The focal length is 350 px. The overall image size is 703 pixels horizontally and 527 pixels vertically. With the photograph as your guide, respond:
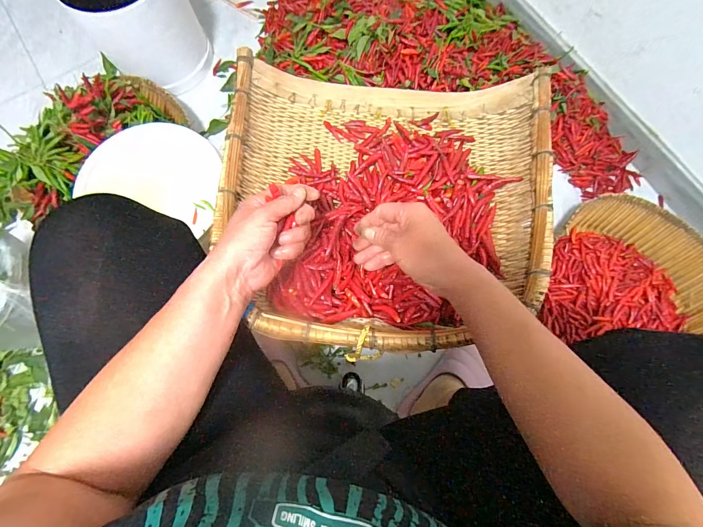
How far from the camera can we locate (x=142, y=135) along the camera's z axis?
632 mm

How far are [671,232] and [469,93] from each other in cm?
56.4

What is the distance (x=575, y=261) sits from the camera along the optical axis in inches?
28.78

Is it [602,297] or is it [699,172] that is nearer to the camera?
[602,297]

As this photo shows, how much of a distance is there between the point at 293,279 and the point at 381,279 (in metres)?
0.115

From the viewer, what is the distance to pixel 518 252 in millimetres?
430

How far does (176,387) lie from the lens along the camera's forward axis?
30.9 centimetres

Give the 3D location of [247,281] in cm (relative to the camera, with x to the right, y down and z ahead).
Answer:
(-10.4, 1.8, 34.4)

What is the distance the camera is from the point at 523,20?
0.893m

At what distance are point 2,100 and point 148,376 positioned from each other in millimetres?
1121

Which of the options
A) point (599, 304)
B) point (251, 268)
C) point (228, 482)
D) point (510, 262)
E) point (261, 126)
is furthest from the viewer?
point (599, 304)

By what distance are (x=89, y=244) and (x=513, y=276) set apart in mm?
482

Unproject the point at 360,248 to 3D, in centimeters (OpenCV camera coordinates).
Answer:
(1.1, -1.9, 42.7)

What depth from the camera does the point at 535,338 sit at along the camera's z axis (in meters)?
0.276

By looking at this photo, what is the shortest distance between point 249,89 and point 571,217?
2.205ft

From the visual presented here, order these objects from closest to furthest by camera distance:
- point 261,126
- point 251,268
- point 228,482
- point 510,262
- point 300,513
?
point 300,513, point 228,482, point 251,268, point 510,262, point 261,126

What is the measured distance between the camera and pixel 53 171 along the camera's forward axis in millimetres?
684

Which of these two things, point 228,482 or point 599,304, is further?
point 599,304

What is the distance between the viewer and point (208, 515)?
18.5 cm

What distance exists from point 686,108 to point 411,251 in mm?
859

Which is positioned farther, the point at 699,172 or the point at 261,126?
the point at 699,172

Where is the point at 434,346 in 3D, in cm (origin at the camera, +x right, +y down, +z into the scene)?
(9.0, 9.0, 37.3)

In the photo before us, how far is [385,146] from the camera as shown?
520 millimetres
